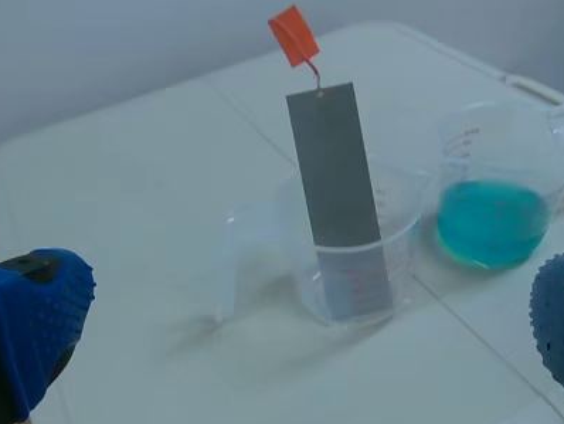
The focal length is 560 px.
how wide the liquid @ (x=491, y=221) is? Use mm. roughly 73 mm
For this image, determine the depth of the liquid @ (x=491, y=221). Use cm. roughly 38.4 cm
